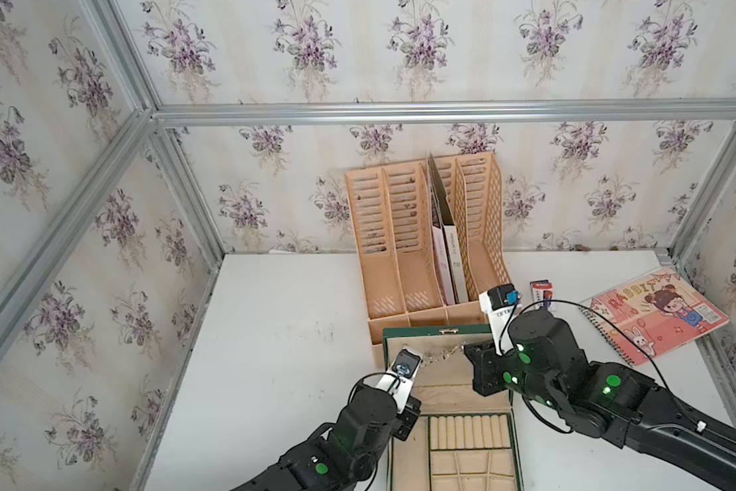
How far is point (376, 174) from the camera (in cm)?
102.5
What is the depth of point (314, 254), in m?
1.263
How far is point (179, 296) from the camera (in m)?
1.103
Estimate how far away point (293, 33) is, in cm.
87.8
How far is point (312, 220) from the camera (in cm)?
119.4
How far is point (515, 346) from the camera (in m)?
0.563
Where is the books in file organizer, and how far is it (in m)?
(450, 237), 0.868 m
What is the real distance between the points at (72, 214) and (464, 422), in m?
0.716
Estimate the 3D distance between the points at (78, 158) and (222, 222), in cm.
41.1
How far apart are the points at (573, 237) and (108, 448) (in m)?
1.102
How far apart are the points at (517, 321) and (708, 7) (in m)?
0.716
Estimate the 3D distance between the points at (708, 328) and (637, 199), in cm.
34.1
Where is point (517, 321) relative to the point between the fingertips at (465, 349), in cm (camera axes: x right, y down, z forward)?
5.0, -5.2, -17.4
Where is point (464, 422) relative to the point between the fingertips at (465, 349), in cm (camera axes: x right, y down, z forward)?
0.6, 14.6, 12.7
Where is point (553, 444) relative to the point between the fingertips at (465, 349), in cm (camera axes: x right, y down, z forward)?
17.6, 19.6, 15.4
